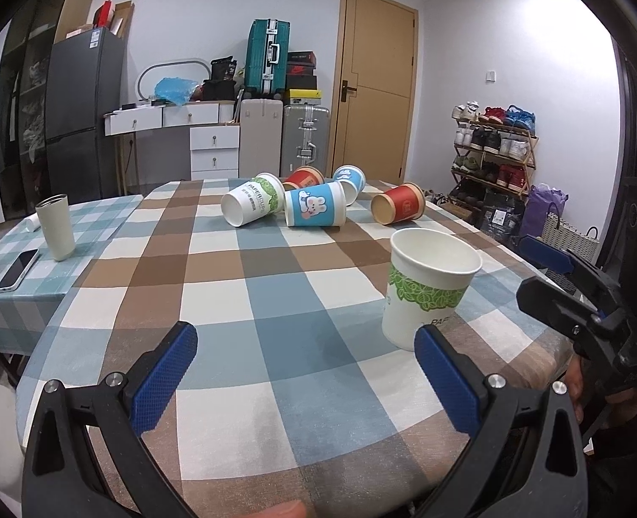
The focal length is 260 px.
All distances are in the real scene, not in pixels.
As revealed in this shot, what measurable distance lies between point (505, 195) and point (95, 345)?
1994 millimetres

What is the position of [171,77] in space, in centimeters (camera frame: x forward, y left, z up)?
(145.1, 116.3, 144.8)

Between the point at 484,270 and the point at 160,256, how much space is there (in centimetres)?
45.3

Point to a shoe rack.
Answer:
(493, 152)

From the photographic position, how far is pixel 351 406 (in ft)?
0.50

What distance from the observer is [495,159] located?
4.978 ft

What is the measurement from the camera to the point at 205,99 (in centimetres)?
144.1

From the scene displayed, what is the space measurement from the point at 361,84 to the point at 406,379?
8.739ft

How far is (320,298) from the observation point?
0.827 feet

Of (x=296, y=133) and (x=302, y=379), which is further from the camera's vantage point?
(x=296, y=133)

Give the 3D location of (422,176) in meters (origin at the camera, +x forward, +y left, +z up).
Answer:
(2.559, -1.128, 0.879)

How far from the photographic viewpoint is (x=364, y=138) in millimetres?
2421

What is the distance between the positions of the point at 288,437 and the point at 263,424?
0.02m

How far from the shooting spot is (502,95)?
1397 mm

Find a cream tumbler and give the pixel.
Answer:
(56, 227)

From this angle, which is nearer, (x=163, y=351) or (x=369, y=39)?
(x=163, y=351)

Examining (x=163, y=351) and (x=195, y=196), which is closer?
(x=163, y=351)

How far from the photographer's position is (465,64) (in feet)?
5.36

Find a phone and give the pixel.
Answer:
[18,269]

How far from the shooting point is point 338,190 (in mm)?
373
